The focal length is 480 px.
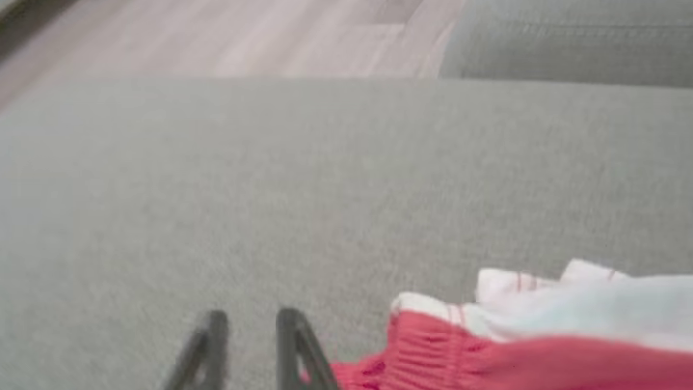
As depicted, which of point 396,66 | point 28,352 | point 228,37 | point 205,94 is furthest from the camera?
point 228,37

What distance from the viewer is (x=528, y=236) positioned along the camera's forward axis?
205mm

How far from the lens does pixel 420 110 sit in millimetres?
298

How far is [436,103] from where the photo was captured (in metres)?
0.303

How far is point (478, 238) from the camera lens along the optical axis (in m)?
0.207

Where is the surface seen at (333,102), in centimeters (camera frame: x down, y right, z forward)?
(-5.8, -1.0, 32.5)

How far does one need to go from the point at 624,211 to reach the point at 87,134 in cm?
35.2

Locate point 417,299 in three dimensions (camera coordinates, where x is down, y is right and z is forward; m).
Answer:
(0.030, 0.020, 0.139)

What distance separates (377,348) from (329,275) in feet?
0.136

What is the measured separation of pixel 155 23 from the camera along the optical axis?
154.0 cm

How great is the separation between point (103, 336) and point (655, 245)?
0.747 ft

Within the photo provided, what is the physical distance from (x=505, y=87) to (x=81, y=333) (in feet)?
0.880

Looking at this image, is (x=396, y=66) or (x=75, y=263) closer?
(x=75, y=263)

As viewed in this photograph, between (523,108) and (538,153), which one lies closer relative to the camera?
(538,153)

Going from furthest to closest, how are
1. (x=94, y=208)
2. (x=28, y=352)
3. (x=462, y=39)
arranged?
(x=462, y=39) → (x=94, y=208) → (x=28, y=352)

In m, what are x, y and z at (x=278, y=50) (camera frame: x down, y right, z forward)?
(-0.342, -0.169, 1.213)

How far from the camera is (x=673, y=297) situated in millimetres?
133

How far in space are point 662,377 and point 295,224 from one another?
0.501ft

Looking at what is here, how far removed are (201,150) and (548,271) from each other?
210mm

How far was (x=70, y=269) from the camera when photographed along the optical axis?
0.239 m

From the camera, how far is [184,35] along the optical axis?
1.421m

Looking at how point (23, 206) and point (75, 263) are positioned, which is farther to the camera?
point (23, 206)

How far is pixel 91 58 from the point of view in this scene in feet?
4.826
